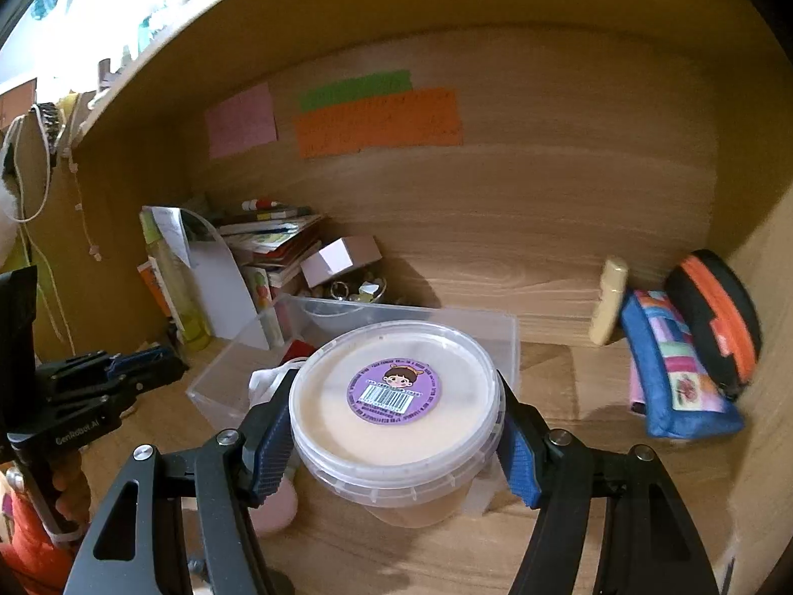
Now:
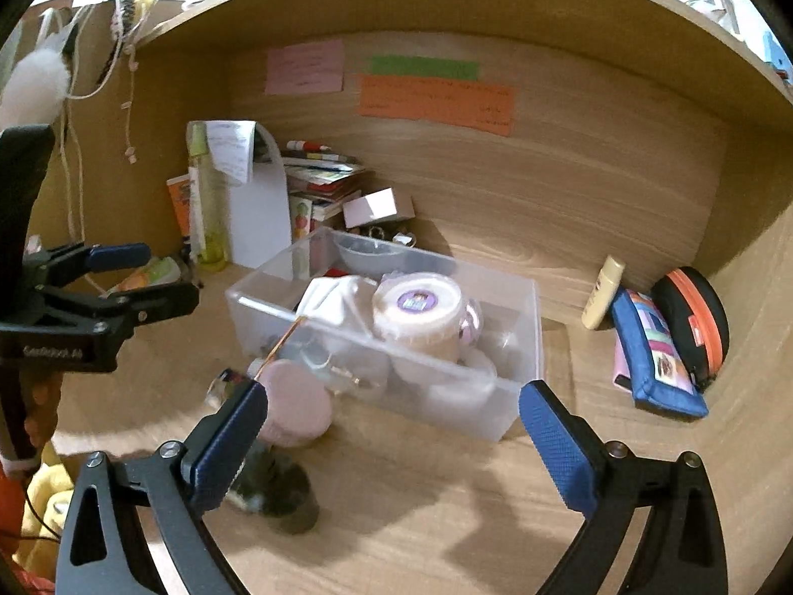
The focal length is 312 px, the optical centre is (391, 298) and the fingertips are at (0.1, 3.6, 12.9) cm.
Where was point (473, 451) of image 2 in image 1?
[453, 528]
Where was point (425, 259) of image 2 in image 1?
[388, 312]
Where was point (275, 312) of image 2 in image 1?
[226, 409]
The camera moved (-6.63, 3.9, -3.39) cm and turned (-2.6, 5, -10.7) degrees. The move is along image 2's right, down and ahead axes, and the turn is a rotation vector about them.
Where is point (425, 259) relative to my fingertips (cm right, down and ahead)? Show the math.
Match in image 1: (388, 312)
Lens distortion: small
Corrected for the turn = (388, 312) rotated by (2.6, -5, 10.7) degrees = (360, 295)
Parallax in x = 360 − 425 = -65 px
Pixels from centre = 360 − 391 = -31 px
Depth = (focal length × move right − pixels from centre × move ahead) ÷ parallax = (312 × (-6.63) − (-31) × (-3.39)) ÷ (-65) = (-2068.56 − 105.09) ÷ (-65) = -2173.65 ÷ (-65) = 33.4 cm
Right of the camera = (x − centre x) × depth ÷ focal length = (425 − 391) × 33.4 ÷ 312 = 3.6 cm
Down from the camera = (y − centre y) × depth ÷ focal length = (259 − 298) × 33.4 ÷ 312 = -4.2 cm
From the fingertips = (right, down, depth) − fingertips = (3.6, -4.2, 33.4) − (0.1, 3.6, 12.9) = (3.5, -7.8, 20.5) cm
Between the fingers? no
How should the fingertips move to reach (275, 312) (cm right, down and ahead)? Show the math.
Match in image 1: (226, 409)
Lens distortion: too large to triangulate
Depth ≈ 22.8 cm
Right of the camera ≈ -9.0 cm
Down from the camera ≈ 1.1 cm
From the fingertips = (right, down, depth) − fingertips = (-9.0, 1.1, 22.8) − (0.1, 3.6, 12.9) = (-9.1, -2.5, 9.9) cm
Between the fingers? no
